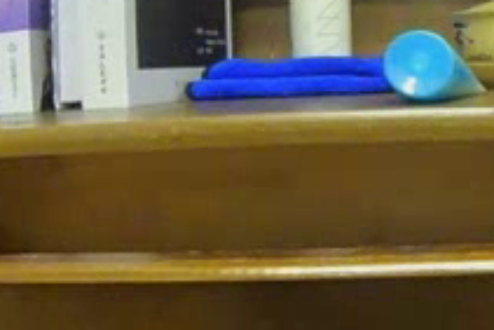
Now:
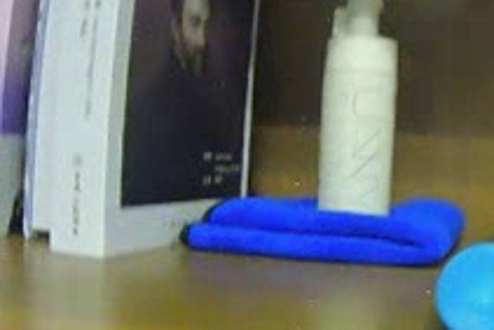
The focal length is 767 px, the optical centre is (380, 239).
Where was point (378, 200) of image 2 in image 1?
[341, 49]
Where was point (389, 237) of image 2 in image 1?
[356, 72]
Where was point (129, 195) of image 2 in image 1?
[144, 60]
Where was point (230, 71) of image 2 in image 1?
out of view
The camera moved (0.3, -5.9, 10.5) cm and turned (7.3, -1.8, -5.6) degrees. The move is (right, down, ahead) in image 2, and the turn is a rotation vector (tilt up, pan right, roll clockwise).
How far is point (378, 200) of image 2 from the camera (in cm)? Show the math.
Same point in image 1: (341, 49)
Lens distortion: too large to triangulate
Estimated depth: about 44.8 cm
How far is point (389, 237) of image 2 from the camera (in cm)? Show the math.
Same point in image 1: (356, 72)
Lens distortion: too large to triangulate
Estimated depth: about 38.7 cm
